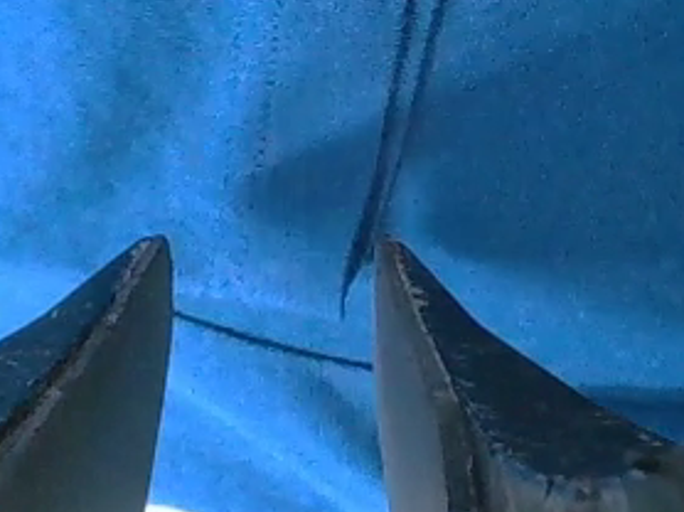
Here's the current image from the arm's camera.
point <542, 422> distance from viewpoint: 8.3 centimeters
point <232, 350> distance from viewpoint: 19.1 centimeters
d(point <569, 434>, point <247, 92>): 9.7 centimeters
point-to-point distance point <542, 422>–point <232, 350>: 11.5 centimeters
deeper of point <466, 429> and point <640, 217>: point <640, 217>
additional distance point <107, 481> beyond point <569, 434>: 2.8 centimeters
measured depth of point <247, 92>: 16.1 centimeters
